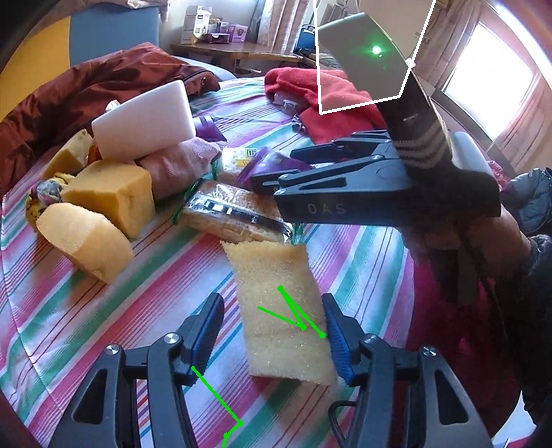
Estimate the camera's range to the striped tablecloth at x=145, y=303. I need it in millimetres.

129 millimeters

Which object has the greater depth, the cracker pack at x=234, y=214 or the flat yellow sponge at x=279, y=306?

the cracker pack

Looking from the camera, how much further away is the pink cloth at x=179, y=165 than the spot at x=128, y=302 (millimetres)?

37 millimeters

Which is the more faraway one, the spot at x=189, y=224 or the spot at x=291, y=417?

the spot at x=189, y=224

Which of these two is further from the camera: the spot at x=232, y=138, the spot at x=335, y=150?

the spot at x=232, y=138

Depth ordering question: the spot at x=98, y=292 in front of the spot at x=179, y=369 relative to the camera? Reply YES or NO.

NO

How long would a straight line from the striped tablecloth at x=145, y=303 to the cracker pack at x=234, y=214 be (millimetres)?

99 millimeters

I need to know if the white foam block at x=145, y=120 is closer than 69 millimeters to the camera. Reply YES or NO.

NO

